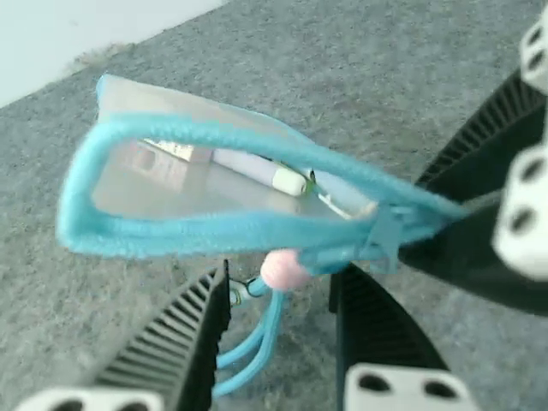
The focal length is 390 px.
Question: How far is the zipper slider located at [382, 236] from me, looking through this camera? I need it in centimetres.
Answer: Somewhere near 11 centimetres.

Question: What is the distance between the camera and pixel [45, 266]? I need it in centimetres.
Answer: Somewhere near 24 centimetres.

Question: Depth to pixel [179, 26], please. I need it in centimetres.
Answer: Estimated at 36 centimetres.

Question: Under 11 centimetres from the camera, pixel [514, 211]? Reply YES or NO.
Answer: YES

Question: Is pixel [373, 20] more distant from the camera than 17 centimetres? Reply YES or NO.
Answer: YES

